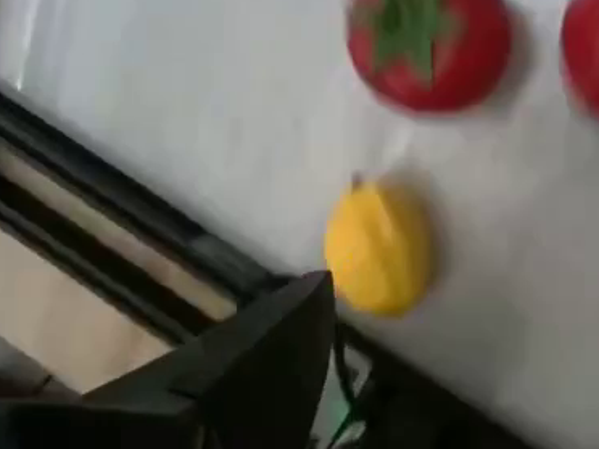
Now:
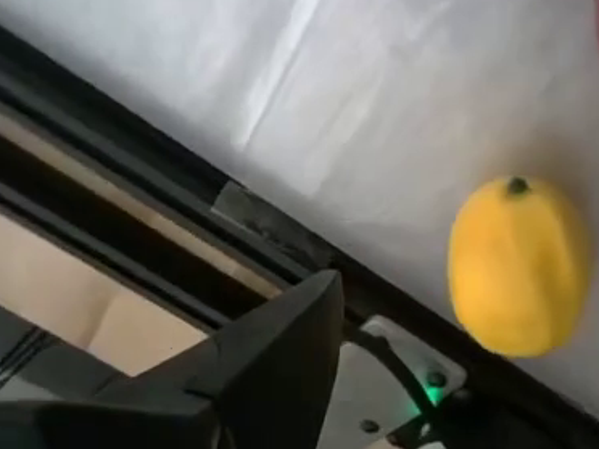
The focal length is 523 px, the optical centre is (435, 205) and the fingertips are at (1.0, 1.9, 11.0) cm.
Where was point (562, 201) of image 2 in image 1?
[391, 194]
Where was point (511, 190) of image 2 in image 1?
[355, 190]
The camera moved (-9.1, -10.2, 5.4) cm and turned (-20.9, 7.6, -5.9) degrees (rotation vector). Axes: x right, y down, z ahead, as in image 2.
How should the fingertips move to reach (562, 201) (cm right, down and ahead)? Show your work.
Same point in image 1: (391, 194)
Lens distortion: small
With the camera's turn undone = (391, 194) rotated by (20.9, -7.6, 5.9) degrees = (325, -19)
Disparity in x = 325 - 562 = -237 px
Pixels from centre = 325 - 435 = -110 px
Depth = (focal length × move right - pixels from centre × move ahead) / disparity = (523 × (-9.1) - (-110) × 5.4) / (-237) = (-4759.3 - (-594)) / (-237) = -4165.3 / (-237) = 17.6 cm
Right of the camera = (x - centre x) × depth / focal length = (562 - 435) × 17.6 / 523 = 4.3 cm
Down from the camera = (y - centre y) × depth / focal length = (201 - 205) × 17.6 / 523 = -0.1 cm
Offset = (right, down, depth) - fingertips = (4.3, -0.1, 17.6) - (1.0, 1.9, 11.0) = (3.3, -2.0, 6.6) cm
Would the fingertips close on that exact spot? no
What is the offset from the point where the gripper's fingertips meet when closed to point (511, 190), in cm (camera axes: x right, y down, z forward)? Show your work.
Same point in image 1: (355, 190)
Lens distortion: small
With the camera's turn undone = (355, 190) rotated by (20.9, -7.6, 5.9) degrees = (284, -29)
Disparity in x = 284 - 511 = -227 px
Pixels from centre = 284 - 435 = -151 px
Depth = (focal length × move right - pixels from centre × move ahead) / disparity = (523 × (-9.1) - (-151) × 5.4) / (-227) = (-4759.3 - (-815.4)) / (-227) = -3943.9 / (-227) = 17.4 cm
Right of the camera = (x - centre x) × depth / focal length = (511 - 435) × 17.4 / 523 = 2.5 cm
Down from the camera = (y - centre y) × depth / focal length = (190 - 205) × 17.4 / 523 = -0.5 cm
Offset = (right, down, depth) - fingertips = (2.5, -0.5, 17.4) - (1.0, 1.9, 11.0) = (1.5, -2.4, 6.4) cm
Would the fingertips close on that exact spot? no
